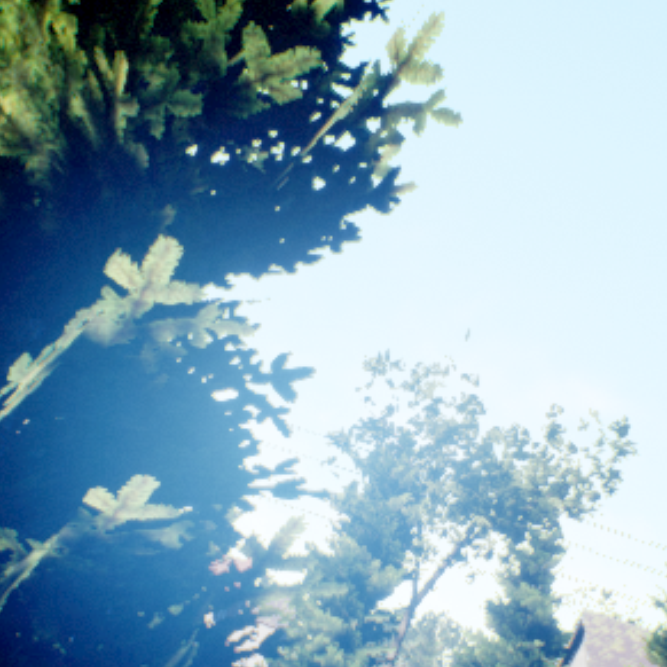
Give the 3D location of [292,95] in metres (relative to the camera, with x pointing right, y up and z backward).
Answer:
(-0.18, 1.12, -3.81)

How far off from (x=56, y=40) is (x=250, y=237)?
5.23ft

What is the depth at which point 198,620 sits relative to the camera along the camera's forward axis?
10.8 feet

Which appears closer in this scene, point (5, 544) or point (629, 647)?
point (5, 544)

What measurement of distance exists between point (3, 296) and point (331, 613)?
20465 millimetres

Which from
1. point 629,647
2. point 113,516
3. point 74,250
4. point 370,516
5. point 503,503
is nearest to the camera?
point 113,516

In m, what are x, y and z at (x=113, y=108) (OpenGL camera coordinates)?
(-0.91, 0.92, -3.40)

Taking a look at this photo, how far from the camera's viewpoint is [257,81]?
3830 millimetres

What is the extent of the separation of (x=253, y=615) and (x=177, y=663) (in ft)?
2.00

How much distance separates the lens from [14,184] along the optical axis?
366cm

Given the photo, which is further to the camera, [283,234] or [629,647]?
[629,647]

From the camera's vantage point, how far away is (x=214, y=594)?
329cm

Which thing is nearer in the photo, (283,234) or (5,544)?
(5,544)

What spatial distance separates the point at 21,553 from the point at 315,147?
274 cm

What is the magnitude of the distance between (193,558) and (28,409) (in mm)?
1329

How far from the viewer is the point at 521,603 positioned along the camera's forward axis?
21899 mm

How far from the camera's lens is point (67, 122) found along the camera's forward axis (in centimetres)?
360

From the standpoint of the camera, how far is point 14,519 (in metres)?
3.99

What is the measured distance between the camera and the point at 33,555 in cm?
322

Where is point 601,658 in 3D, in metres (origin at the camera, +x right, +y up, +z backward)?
(12.71, -15.45, -31.82)

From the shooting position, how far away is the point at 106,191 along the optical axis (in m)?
3.74

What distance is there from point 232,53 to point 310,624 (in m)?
20.3

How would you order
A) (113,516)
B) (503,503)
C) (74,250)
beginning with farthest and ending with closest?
(503,503), (74,250), (113,516)
